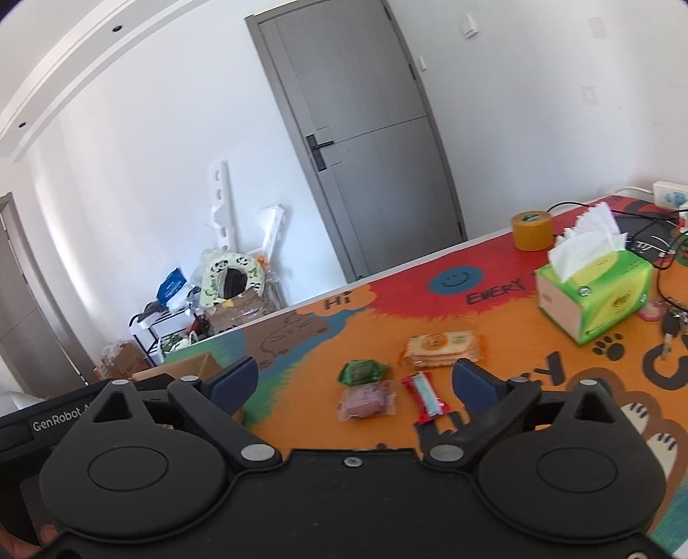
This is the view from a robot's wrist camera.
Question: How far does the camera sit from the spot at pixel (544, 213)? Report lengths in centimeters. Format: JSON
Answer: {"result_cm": 51}

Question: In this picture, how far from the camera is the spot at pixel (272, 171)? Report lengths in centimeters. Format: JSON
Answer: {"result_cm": 180}

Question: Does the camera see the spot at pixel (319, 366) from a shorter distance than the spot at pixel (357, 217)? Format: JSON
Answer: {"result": true}

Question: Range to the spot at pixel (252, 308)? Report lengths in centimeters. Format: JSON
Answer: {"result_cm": 178}

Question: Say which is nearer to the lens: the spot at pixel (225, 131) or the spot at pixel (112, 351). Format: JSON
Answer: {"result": "spot at pixel (225, 131)"}

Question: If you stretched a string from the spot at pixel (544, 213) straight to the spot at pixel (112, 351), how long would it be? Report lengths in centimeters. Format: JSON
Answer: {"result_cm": 285}

